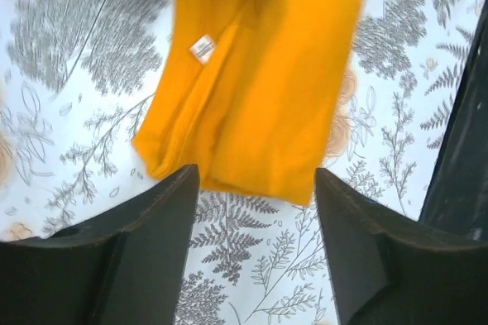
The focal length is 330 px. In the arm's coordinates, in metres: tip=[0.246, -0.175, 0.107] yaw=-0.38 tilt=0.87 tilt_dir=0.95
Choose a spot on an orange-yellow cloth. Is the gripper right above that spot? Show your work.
Orange-yellow cloth: pixel (246, 115)
Going straight down, the gripper lands at: (233, 160)
Gap right in the picture: about 0.007 m
Gap up in the picture: about 0.028 m
Picture right, in the arm's axes = (cos(yaw), sin(yaw)) = (cos(-0.38), sin(-0.38)) = (0.929, -0.371)
Picture up, in the arm's axes = (-sin(yaw), cos(yaw)) = (0.371, 0.929)
Move = gap right * picture right + gap up * picture up = 0.007 * (0.929, -0.371) + 0.028 * (0.371, 0.929) = (0.017, 0.023) m
Target = tip + move = (0.246, -0.175) + (0.017, 0.023) = (0.263, -0.152) m
Length of the move = sqrt(0.017^2 + 0.023^2) = 0.029 m
Lined up (within 0.02 m)? 0.029 >= 0.02, so no
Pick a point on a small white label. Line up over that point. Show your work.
Small white label: pixel (203, 49)
Going straight down, the gripper lands at: (233, 160)
Gap right in the picture: about -0.014 m
Gap up in the picture: about 0.074 m
Picture right, in the arm's axes = (cos(yaw), sin(yaw)) = (cos(-0.38), sin(-0.38)) = (0.929, -0.371)
Picture up, in the arm's axes = (-sin(yaw), cos(yaw)) = (0.371, 0.929)
Move = gap right * picture right + gap up * picture up = -0.014 * (0.929, -0.371) + 0.074 * (0.371, 0.929) = (0.014, 0.074) m
Target = tip + move = (0.246, -0.175) + (0.014, 0.074) = (0.260, -0.101) m
Length of the move = sqrt(0.014^2 + 0.074^2) = 0.075 m
Lined up to begin with (within 0.02 m)? 0.075 >= 0.02, so no
